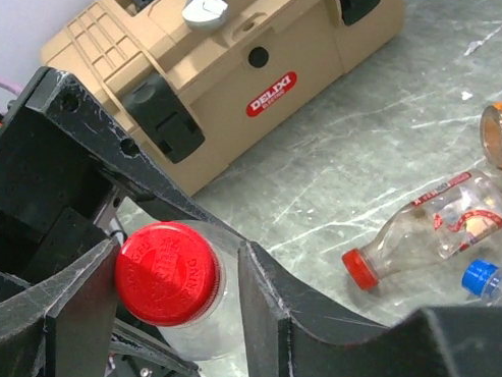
Query: The gripper should line up with the blue cap @ (x=482, y=270); which way should it move sideways?
Result: Right
Query: For the red-capped bottle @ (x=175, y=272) to end up at the blue cap @ (x=482, y=270), does it shift right or left?
Result: Right
Query: The blue cap @ (x=482, y=270) is the target. Does the red-capped bottle need to go farther from the camera or closer to it to reach it? Answer with one word.
Result: Farther
